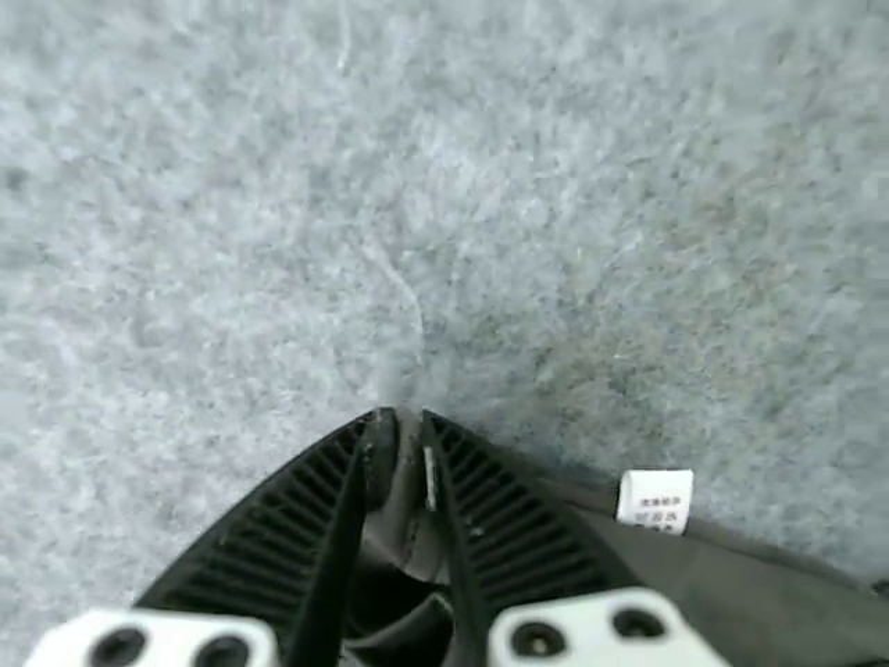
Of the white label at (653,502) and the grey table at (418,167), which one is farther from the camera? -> The white label
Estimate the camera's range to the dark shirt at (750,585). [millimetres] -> 143 millimetres
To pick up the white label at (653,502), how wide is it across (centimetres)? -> 1.6 centimetres
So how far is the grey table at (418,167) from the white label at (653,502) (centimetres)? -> 8.8 centimetres
